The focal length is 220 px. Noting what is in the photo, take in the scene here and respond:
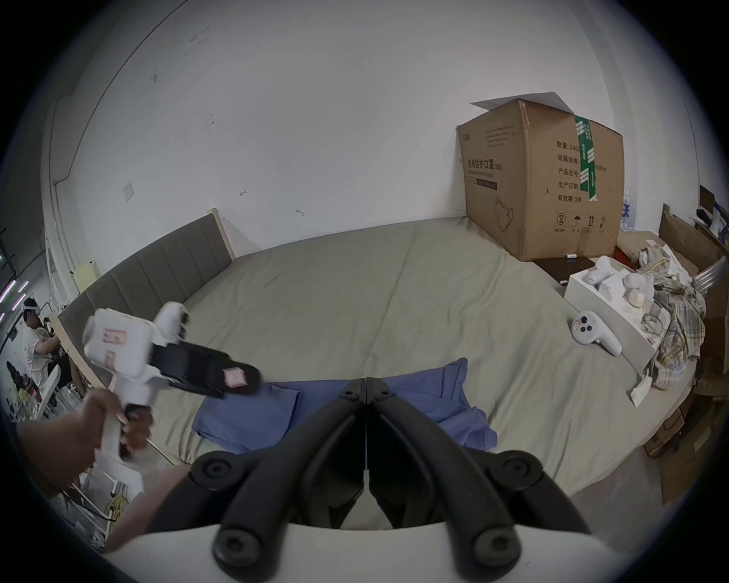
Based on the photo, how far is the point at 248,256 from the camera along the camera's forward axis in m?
1.223

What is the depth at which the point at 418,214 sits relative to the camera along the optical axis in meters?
1.106

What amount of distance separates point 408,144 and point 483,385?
3.578 feet

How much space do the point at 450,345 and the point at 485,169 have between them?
75.2 cm

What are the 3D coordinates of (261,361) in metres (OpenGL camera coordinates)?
(-0.224, -0.153, -0.419)

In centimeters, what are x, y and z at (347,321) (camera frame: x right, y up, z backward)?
(-3.9, -6.7, -48.6)

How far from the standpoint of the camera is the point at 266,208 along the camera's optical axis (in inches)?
45.30

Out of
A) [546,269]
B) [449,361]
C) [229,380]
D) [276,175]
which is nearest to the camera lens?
[229,380]

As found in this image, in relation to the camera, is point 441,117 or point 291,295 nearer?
point 291,295

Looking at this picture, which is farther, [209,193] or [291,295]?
[209,193]

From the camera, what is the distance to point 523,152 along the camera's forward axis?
0.408 metres

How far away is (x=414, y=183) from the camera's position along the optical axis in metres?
1.018

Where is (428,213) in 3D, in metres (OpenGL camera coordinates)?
(0.347, 0.430, -1.095)

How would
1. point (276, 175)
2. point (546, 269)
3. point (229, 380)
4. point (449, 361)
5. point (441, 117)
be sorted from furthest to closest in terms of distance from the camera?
1. point (276, 175)
2. point (441, 117)
3. point (546, 269)
4. point (449, 361)
5. point (229, 380)

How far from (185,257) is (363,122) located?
46.26 inches

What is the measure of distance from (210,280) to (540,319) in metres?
1.429

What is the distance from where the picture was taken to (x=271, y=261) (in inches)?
39.55

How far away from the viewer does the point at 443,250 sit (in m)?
0.711

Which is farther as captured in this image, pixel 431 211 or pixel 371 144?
pixel 431 211

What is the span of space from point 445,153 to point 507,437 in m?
1.174

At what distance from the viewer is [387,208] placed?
1.105 meters

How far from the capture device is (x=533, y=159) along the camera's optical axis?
0.399 m

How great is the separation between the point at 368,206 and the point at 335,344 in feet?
2.918
